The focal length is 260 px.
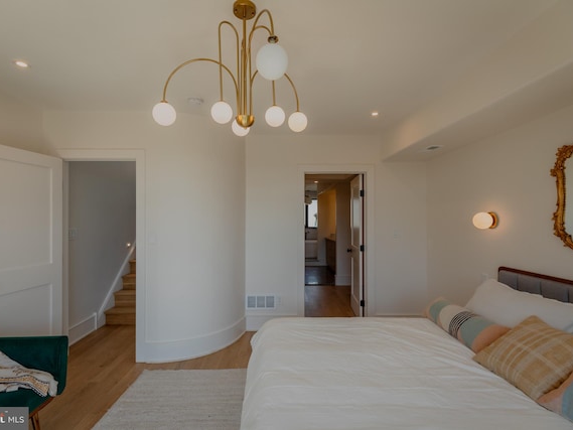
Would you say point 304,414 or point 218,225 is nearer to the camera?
point 304,414

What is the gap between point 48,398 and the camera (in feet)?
5.06

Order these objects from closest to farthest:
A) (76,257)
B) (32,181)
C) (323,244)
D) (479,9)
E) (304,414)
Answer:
(304,414) < (479,9) < (32,181) < (76,257) < (323,244)

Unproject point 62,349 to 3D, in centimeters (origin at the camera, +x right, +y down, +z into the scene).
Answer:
(-146, 88, 169)

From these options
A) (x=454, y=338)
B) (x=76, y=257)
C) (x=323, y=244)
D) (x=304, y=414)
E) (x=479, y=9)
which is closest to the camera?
(x=304, y=414)

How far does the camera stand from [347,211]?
602 cm

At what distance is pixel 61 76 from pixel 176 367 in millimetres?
2710

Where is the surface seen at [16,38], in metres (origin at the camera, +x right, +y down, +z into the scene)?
(-1.65, -1.08, 1.58)

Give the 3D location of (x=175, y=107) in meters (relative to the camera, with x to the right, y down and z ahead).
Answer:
(-1.11, -1.07, 2.61)

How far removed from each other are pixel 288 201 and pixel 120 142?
1999 millimetres

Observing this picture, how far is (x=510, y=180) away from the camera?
2297mm

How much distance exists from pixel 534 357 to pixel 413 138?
6.68 ft

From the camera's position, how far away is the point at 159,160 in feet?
8.91

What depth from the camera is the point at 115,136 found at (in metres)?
2.73

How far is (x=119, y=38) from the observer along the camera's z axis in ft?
5.24

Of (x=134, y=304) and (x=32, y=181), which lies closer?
(x=32, y=181)

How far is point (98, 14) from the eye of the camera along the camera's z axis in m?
1.41

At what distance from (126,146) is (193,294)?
5.58 feet

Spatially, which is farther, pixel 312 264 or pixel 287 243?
pixel 312 264

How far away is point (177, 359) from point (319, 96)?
292 cm

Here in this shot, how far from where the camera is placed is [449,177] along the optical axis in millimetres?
3105

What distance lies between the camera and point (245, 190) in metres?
3.41

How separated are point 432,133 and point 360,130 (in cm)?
104
